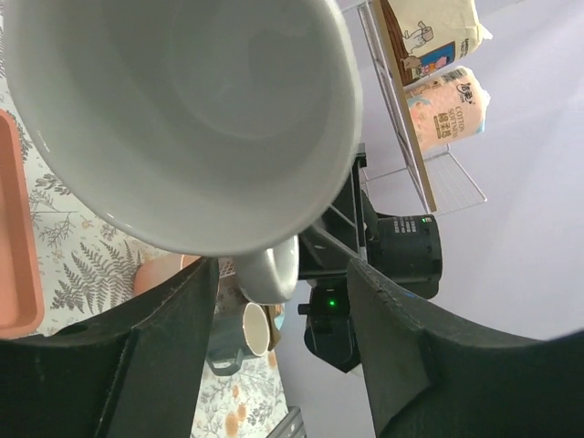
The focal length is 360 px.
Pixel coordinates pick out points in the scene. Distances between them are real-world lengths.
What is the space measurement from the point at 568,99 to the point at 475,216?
28.3 cm

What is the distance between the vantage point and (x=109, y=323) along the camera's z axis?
7.8 cm

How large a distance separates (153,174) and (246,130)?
0.042 metres

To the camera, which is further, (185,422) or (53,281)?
(53,281)

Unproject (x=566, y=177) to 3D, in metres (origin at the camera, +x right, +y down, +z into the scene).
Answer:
(0.545, -0.087, 0.685)

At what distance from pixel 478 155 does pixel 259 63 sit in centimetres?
73.6

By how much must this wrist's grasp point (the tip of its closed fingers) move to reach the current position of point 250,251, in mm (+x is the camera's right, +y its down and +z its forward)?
(-8, -10, -48)

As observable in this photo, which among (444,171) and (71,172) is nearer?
(71,172)

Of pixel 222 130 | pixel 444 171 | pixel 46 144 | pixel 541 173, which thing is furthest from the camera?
pixel 541 173

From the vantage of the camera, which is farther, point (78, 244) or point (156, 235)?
point (78, 244)

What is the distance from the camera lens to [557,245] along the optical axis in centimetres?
68.1

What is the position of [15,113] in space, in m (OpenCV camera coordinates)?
(-0.313, -0.126, 0.411)

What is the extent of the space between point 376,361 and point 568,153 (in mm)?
805

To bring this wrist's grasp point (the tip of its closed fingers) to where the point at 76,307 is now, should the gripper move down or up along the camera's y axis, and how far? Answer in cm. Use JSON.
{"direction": "down", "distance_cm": 7.9}

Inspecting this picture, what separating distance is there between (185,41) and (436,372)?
0.134 meters

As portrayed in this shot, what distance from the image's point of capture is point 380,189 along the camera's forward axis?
827mm

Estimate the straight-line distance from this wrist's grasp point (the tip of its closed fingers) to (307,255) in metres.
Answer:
0.063

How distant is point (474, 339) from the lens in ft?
0.216

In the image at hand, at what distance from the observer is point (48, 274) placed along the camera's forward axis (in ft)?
1.278

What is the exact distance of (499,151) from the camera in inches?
28.62

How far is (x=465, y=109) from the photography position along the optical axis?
0.517 m

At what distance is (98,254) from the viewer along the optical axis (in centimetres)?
45.9

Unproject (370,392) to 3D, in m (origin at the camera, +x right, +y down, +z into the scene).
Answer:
(0.026, 0.052, 0.108)

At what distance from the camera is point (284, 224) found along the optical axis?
0.098 meters

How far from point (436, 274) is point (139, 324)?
0.834ft

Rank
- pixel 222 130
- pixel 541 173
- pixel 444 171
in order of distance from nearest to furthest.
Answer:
pixel 222 130 < pixel 444 171 < pixel 541 173

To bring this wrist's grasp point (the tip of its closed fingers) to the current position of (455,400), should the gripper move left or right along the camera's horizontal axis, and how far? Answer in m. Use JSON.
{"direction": "right", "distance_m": 0.029}
